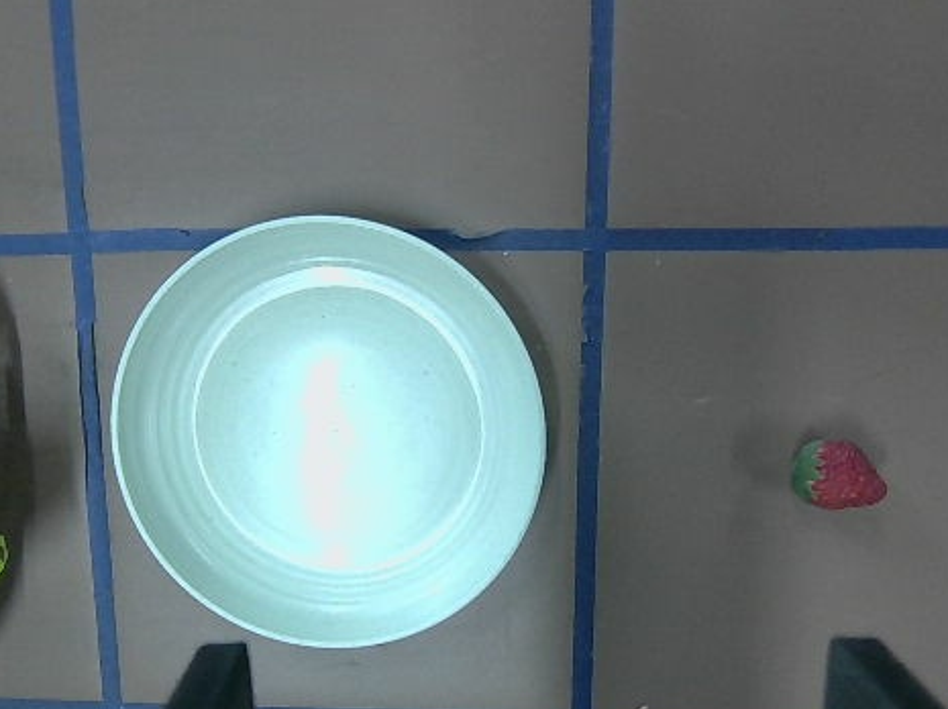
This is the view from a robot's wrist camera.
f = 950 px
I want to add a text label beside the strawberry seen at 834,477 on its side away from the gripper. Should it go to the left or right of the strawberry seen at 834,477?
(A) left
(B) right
(B) right
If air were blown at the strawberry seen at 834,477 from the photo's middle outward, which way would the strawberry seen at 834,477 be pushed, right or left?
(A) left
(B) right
(B) right
